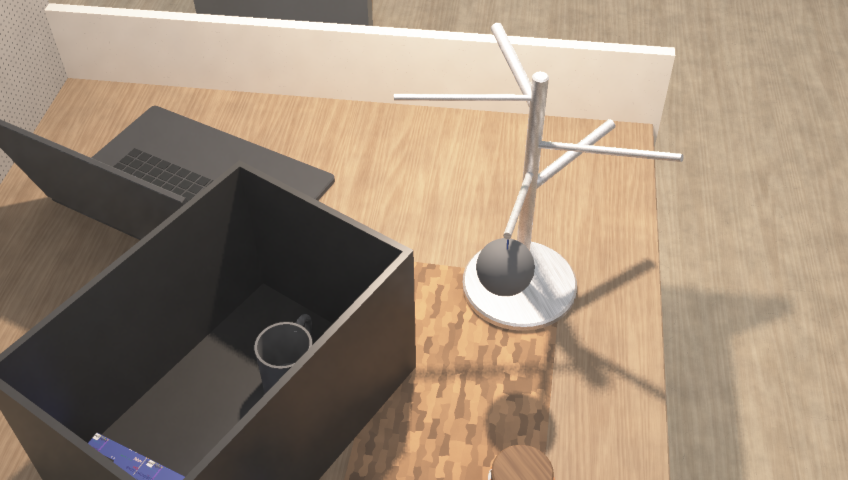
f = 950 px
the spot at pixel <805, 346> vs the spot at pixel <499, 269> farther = the spot at pixel <805, 346>
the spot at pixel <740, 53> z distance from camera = 2.89 meters
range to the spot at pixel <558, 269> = 1.30 meters
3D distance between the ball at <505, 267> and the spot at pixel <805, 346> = 1.35 meters
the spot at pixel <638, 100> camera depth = 1.50 meters
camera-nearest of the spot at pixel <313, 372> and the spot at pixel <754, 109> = the spot at pixel <313, 372>
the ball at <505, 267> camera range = 1.05 meters
